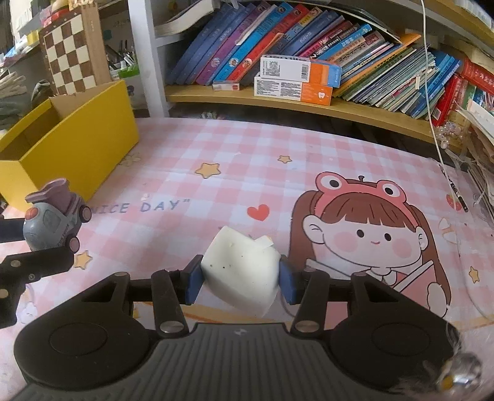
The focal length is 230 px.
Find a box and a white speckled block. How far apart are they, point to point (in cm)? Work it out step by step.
Box: pixel (76, 145), depth ≈ 24.0 cm
White speckled block: pixel (242, 268), depth ≈ 13.0 cm
Gap across the image ≈ 24.2 cm
Depth gap = 24.0 − 13.0 = 11.0 cm
Distance = √(gap across the image² + depth gap²) = √(24.2² + 11.0²) = 26.6 cm
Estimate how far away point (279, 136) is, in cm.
37.3
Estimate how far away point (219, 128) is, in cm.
39.6
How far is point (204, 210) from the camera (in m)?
0.26
